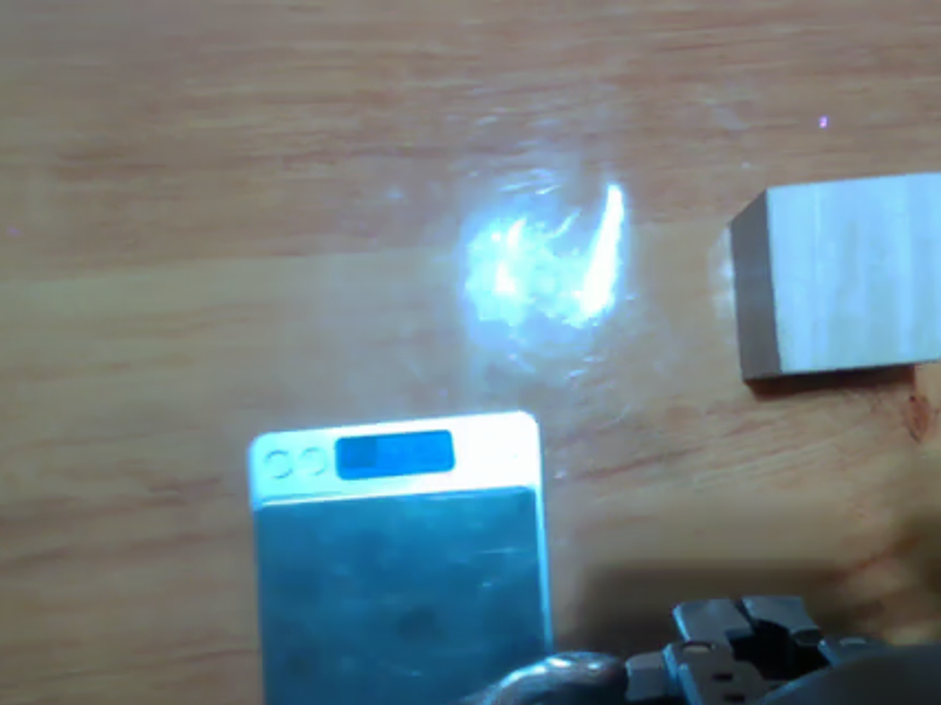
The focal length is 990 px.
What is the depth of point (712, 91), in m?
0.361
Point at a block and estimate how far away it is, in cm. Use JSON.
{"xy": [845, 278], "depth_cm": 30.6}
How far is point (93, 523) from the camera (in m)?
0.364
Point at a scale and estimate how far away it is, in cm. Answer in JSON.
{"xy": [406, 584], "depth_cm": 35.2}
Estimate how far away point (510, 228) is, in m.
0.362
